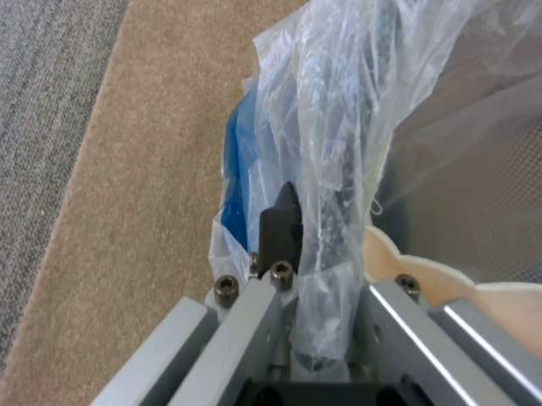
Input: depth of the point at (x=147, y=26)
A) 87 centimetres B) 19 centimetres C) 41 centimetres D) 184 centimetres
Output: C
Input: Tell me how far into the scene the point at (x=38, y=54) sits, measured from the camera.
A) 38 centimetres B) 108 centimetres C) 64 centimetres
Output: A
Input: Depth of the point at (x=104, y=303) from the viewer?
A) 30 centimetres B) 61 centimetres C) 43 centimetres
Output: A
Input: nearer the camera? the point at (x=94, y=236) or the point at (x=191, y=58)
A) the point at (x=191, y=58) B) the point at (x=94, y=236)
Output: B
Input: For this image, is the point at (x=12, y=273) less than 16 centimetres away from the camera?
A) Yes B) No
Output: B
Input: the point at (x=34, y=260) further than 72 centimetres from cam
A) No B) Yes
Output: A
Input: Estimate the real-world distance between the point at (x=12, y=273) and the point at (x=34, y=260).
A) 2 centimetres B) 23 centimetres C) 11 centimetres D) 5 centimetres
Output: A
